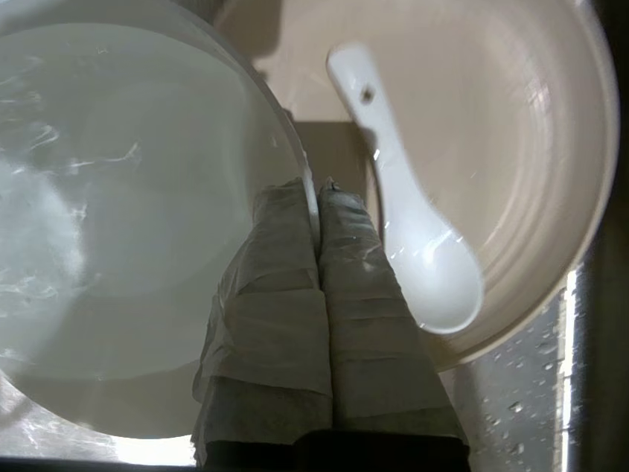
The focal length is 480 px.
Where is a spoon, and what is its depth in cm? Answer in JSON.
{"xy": [403, 211], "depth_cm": 22.9}
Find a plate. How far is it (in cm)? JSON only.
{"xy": [522, 107], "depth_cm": 23.3}
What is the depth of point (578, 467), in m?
0.275
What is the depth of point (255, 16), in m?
0.205
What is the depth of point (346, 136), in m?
0.226
